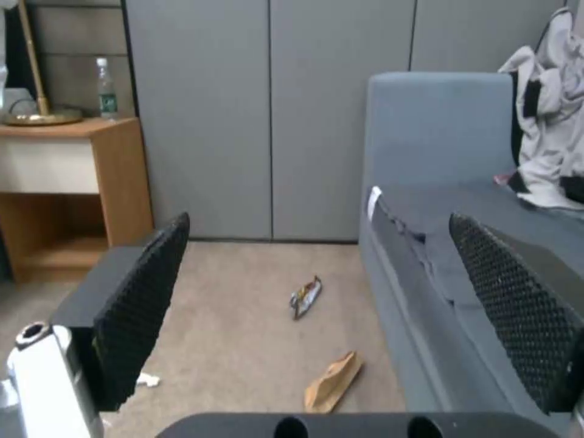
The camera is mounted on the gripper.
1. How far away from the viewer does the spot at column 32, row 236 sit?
Around 120 centimetres.
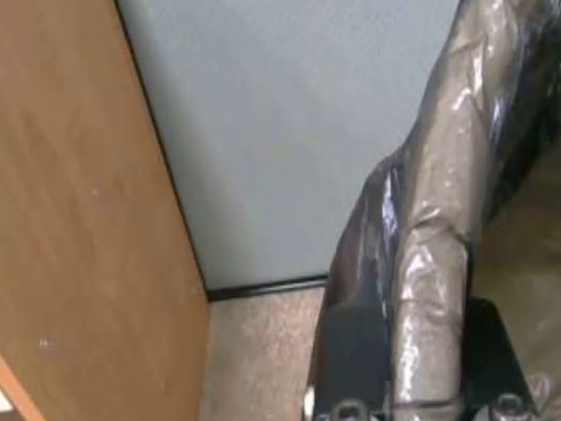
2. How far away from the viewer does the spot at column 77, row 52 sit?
Around 47 centimetres.
